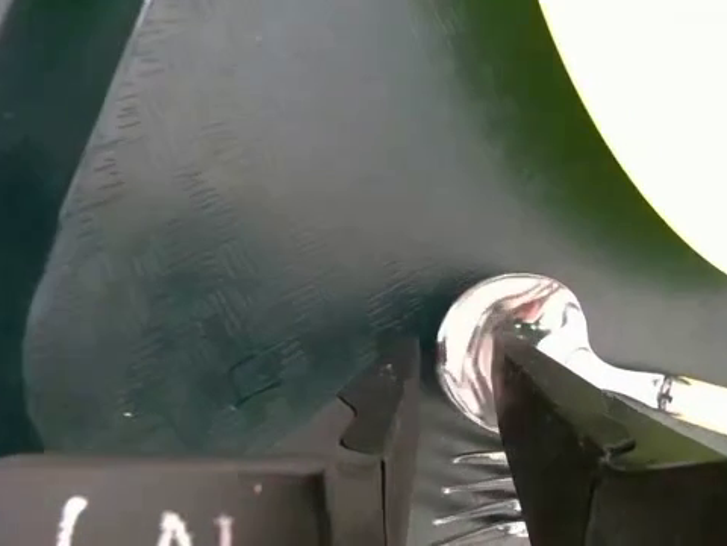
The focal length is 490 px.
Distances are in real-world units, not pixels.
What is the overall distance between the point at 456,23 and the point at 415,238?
0.204 feet

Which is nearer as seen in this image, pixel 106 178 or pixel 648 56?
pixel 106 178

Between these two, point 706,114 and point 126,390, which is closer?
point 126,390

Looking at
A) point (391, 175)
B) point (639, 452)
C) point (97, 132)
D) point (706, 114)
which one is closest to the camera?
point (639, 452)

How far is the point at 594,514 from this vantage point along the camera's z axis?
0.06 meters

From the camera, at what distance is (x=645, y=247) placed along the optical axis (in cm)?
16.1

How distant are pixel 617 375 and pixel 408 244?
82mm

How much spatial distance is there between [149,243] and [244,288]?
0.02 meters

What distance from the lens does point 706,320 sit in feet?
0.56

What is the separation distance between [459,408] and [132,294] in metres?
0.08

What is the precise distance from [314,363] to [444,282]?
42mm

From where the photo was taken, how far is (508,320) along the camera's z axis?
0.13m

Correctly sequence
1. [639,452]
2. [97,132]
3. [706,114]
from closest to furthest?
[639,452]
[97,132]
[706,114]

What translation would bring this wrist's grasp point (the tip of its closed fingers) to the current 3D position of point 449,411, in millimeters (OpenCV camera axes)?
(4, 19, 30)

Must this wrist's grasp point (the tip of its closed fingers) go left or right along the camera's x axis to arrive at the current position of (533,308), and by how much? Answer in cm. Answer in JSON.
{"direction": "right", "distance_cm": 2.5}

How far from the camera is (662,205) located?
131 mm

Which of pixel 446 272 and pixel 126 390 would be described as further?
pixel 446 272

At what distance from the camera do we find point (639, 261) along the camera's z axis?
160 mm

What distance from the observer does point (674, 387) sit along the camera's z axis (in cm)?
15.7

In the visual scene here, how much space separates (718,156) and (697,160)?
0.01m

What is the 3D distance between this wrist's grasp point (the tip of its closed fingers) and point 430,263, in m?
0.04

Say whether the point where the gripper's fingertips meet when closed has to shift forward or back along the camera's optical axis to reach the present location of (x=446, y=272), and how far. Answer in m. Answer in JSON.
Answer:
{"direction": "forward", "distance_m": 0.029}

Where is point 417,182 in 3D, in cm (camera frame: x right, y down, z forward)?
(1.5, -2.5, 13.3)

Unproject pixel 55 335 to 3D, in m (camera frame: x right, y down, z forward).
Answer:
(-0.063, 0.013, 0.107)

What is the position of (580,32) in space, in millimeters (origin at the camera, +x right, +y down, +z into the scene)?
(57, -63, 124)

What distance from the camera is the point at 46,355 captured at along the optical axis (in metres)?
0.11

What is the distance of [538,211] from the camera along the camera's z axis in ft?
0.48
